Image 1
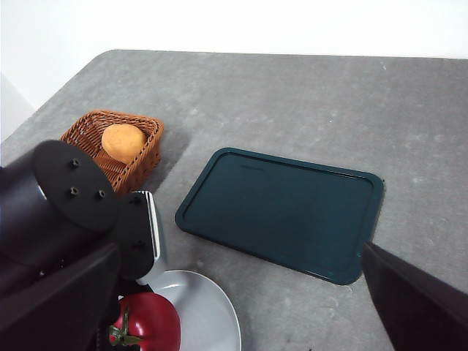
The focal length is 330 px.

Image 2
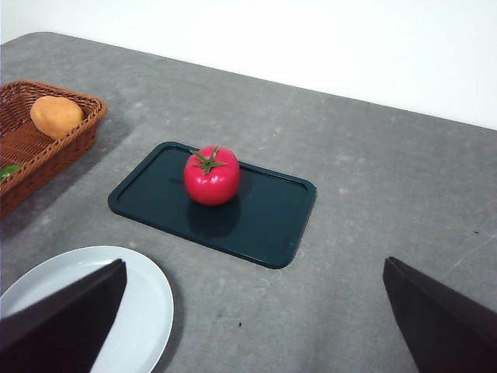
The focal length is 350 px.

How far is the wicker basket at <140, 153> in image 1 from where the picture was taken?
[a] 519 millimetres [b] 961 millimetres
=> a
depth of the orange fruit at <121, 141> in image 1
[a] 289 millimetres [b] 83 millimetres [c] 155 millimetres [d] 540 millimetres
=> d
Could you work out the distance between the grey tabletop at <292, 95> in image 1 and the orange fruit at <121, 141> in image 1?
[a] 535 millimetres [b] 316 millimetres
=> b
